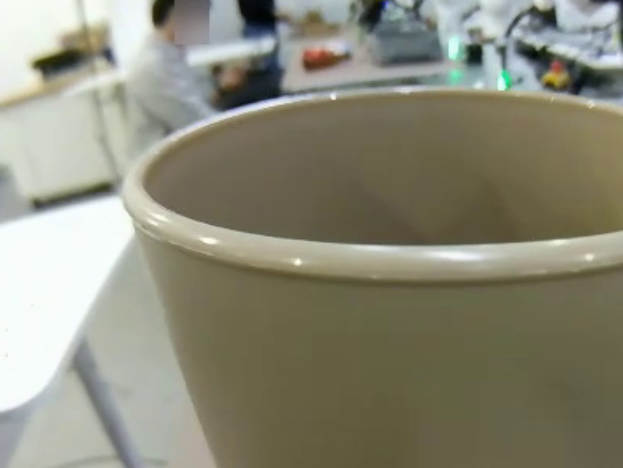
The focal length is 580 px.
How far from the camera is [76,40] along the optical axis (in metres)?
3.977

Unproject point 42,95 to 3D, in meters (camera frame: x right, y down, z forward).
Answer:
(-1.729, -0.898, 3.364)

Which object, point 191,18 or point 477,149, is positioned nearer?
point 477,149

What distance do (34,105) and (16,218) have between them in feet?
2.586

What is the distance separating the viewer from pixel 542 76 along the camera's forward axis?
6.337 feet

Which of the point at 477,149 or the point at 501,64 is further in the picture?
the point at 501,64

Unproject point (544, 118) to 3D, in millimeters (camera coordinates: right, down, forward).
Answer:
(45, -23, 105)

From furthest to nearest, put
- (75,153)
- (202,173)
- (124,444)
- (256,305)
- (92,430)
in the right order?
(75,153) > (92,430) > (124,444) > (202,173) > (256,305)

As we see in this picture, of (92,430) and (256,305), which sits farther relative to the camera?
(92,430)

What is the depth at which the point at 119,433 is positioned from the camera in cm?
87.3

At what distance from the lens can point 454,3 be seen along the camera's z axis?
2.453 m

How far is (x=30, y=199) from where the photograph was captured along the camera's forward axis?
12.416 ft

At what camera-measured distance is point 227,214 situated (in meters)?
0.100

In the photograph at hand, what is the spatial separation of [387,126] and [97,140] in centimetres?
354.9

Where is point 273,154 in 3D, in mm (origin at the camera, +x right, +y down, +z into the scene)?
(-7, -15, 108)

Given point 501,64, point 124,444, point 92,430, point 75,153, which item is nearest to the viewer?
point 124,444

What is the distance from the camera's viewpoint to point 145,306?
2.376 meters

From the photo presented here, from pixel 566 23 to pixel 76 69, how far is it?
3361 mm

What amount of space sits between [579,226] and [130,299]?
99.64 inches

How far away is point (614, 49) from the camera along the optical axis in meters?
1.943

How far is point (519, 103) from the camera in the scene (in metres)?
0.108

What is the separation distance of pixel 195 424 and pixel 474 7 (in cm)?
248.4

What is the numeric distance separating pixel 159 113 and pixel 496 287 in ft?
6.762
